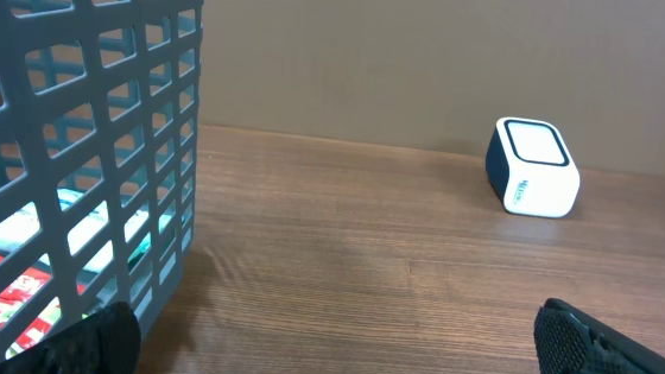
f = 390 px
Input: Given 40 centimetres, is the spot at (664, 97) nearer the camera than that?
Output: No.
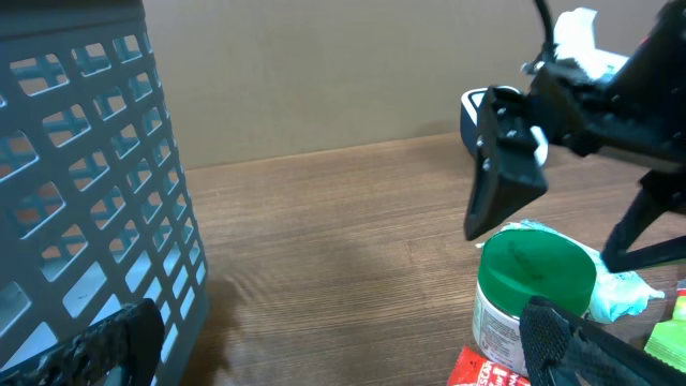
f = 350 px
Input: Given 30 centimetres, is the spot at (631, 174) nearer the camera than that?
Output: No.
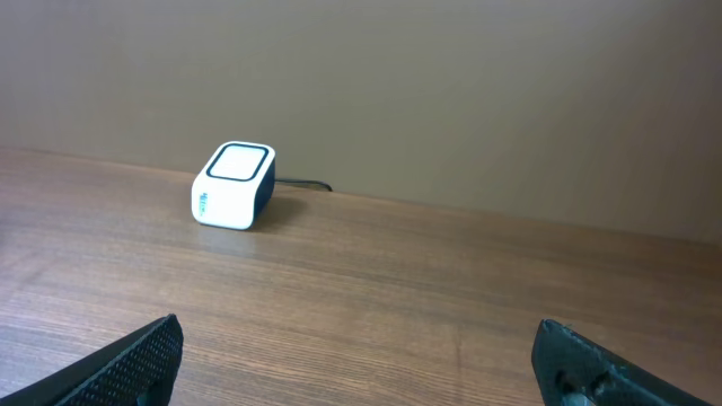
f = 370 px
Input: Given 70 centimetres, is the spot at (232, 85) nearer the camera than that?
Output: Yes.
